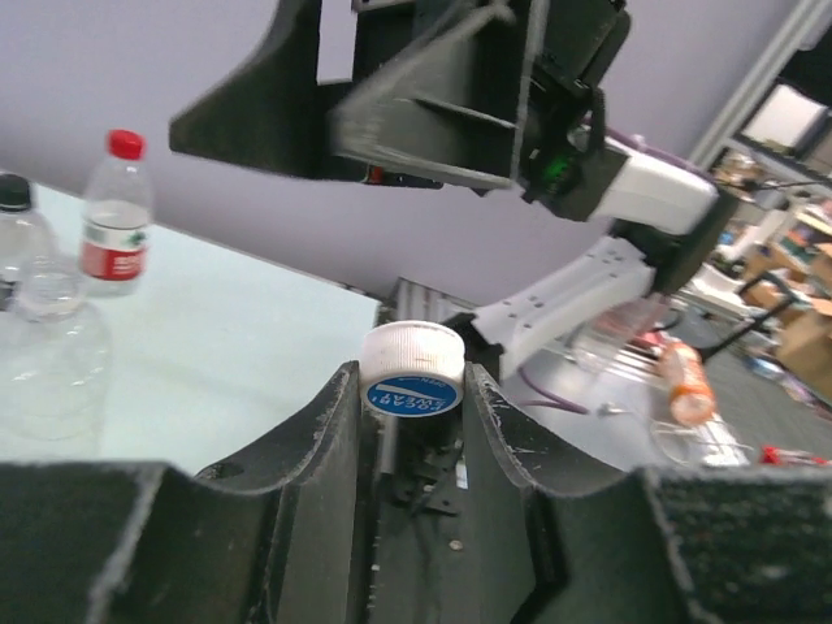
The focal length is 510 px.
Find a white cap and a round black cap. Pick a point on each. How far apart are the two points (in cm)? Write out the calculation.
White cap: at (411, 360), depth ~ 13.0 cm
Round black cap: at (16, 189), depth ~ 39.8 cm
Gap in the image plane ~ 33.7 cm
Depth gap = 39.8 - 13.0 = 26.8 cm
Straight-line distance = sqrt(gap in the image plane**2 + depth gap**2) = sqrt(33.7**2 + 26.8**2) = 43.1 cm
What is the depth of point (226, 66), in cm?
64.6
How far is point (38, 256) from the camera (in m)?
0.43
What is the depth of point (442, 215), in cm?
75.8
